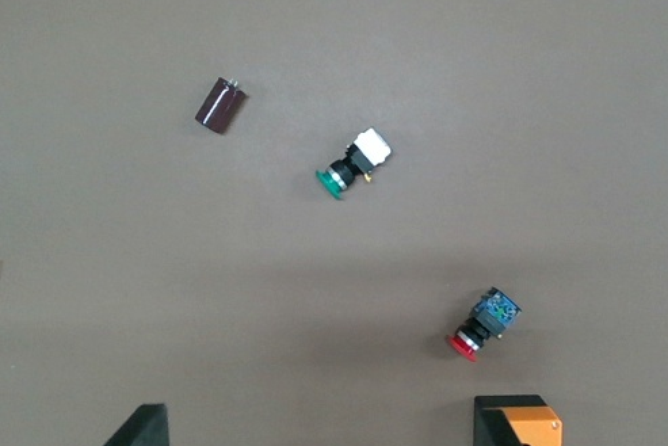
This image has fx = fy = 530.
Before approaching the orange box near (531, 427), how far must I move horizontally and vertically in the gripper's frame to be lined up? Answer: 188 mm right, 185 mm down.
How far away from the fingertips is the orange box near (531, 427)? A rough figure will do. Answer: 436 mm.
